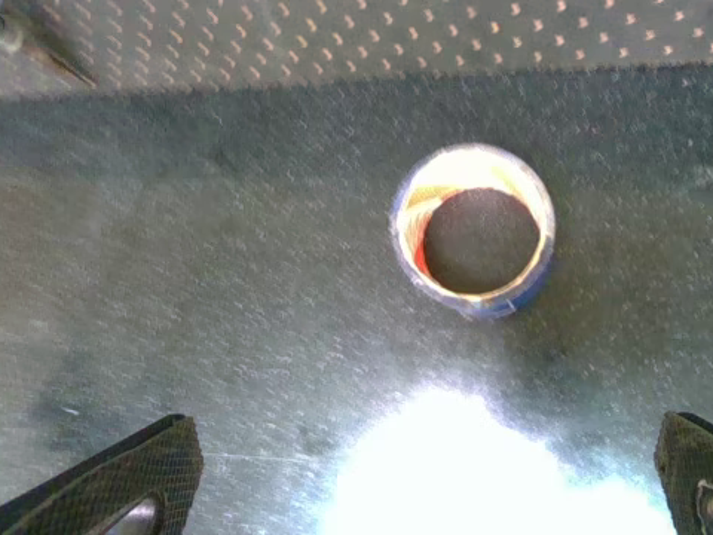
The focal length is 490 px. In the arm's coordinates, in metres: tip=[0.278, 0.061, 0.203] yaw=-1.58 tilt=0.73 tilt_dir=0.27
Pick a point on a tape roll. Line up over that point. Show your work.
Tape roll: at (464, 168)
Spot straight below the gripper: (510, 390)
Gap right in the image ≈ -0.023 m
Gap up in the image ≈ 0.128 m
Image right, in the arm's axes = (cos(yaw), sin(yaw)) = (cos(-1.58), sin(-1.58)) = (-0.009, -1.000)
Image up, in the arm's axes = (-sin(yaw), cos(yaw)) = (1.000, -0.009)
Move = gap right × image right + gap up × image up = -0.023 × (-0.009, -1.000) + 0.128 × (1.000, -0.009) = (0.128, 0.022) m
Target = tip + move = (0.278, 0.061) + (0.128, 0.022) = (0.406, 0.083) m
Distance to move = √(0.128² + 0.022²) = 0.130 m
Lined up before the move (within 0.02 m)? 0.130 ≥ 0.02, so no
